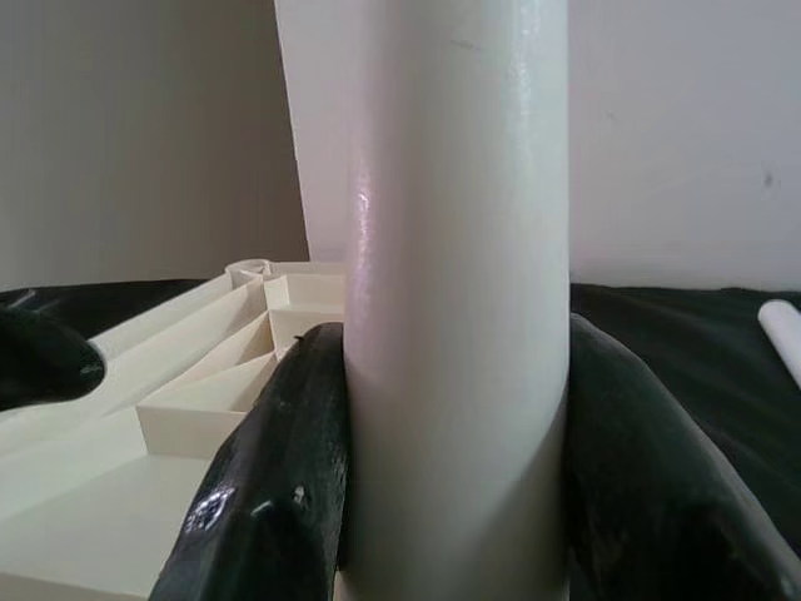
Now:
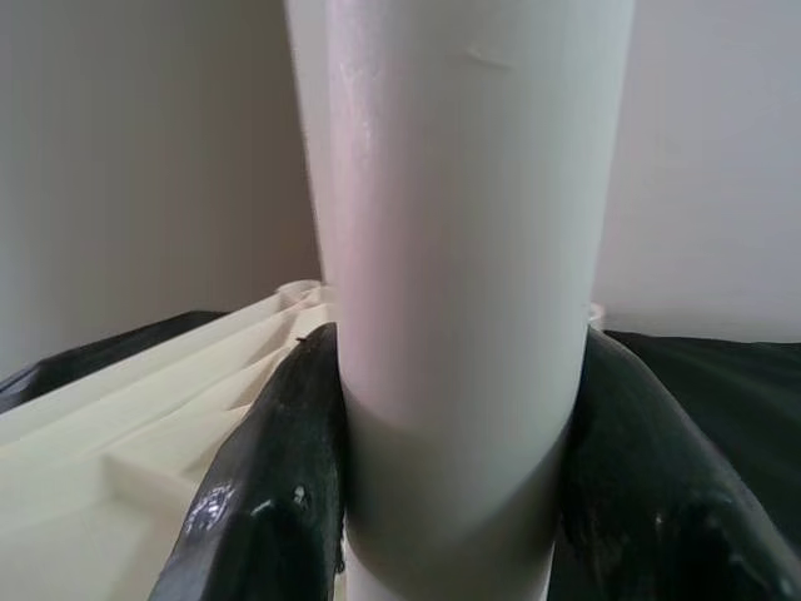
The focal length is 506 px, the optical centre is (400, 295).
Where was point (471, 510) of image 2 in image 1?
moved
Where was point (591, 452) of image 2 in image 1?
on the gripper
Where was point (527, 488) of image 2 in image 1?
on the gripper
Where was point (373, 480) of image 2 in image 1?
on the gripper
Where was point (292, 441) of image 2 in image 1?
on the gripper
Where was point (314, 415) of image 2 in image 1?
on the gripper
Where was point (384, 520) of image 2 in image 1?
on the gripper
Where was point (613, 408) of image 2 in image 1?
on the gripper
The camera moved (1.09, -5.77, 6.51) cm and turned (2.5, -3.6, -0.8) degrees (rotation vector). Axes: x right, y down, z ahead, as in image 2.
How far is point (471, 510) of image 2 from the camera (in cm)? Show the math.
Match in image 1: it moved, so can't triangulate
Depth by eye ≈ 6.4 cm
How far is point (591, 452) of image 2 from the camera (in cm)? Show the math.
Match in image 1: it moves with the camera, so can't triangulate
Depth by eye ≈ 6.2 cm
